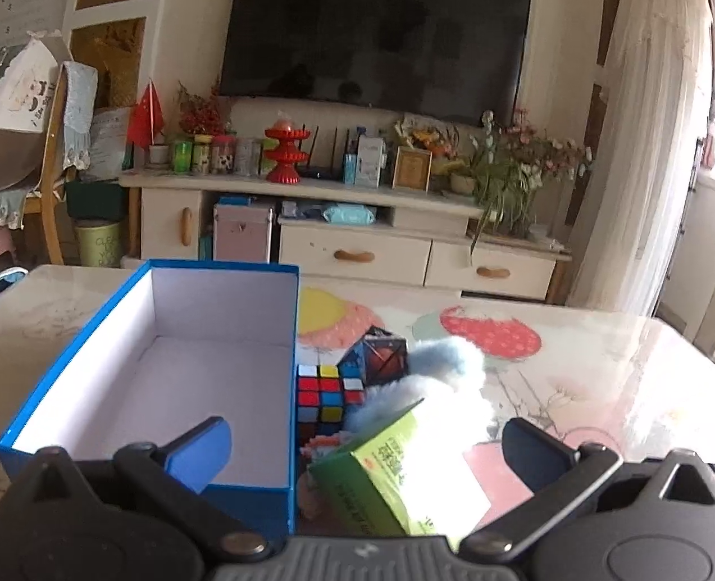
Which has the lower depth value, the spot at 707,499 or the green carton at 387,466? The spot at 707,499.
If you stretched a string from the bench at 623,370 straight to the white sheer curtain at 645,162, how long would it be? 119.4 centimetres.
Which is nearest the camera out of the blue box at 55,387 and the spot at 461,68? The blue box at 55,387.
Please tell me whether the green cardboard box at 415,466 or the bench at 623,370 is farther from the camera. The bench.
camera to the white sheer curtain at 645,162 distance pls 125.0 centimetres.
